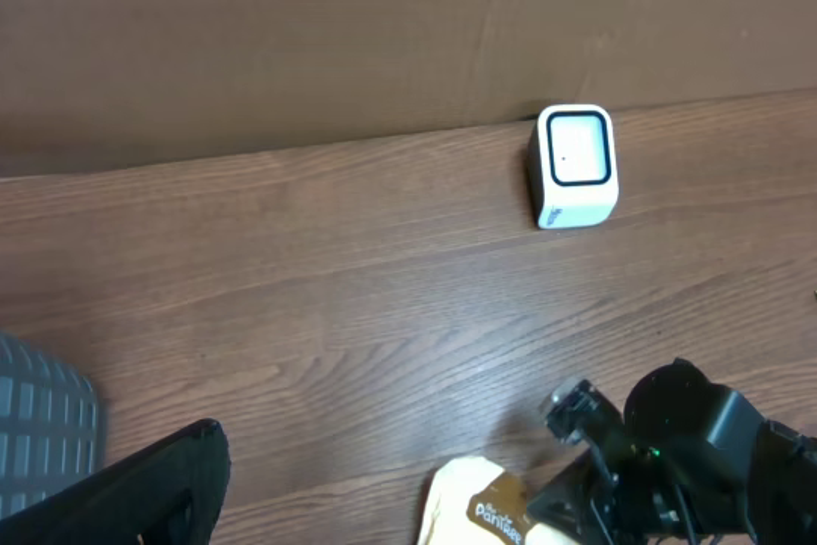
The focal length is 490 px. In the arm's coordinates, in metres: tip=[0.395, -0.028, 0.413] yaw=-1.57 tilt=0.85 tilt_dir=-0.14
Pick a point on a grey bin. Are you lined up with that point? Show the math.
Grey bin: at (49, 429)
Where the gripper would land, going straight down: (408, 466)
Error right in the image ≈ -0.266 m
Error up in the image ≈ 0.020 m
Image right, in the arm's axes = (cos(yaw), sin(yaw)) = (cos(-1.57), sin(-1.57)) = (0.001, -1.000)
Image up, in the arm's axes = (-sin(yaw), cos(yaw)) = (1.000, 0.001)
Move = error right × image right + error up × image up = -0.266 × (0.001, -1.000) + 0.020 × (1.000, 0.001) = (0.020, 0.266) m
New position = tip + move = (0.395, -0.028) + (0.020, 0.266) = (0.415, 0.238) m
Length of the move = √(0.020² + 0.266²) = 0.267 m
Lined up (within 0.02 m)? 0.267 ≥ 0.02, so no
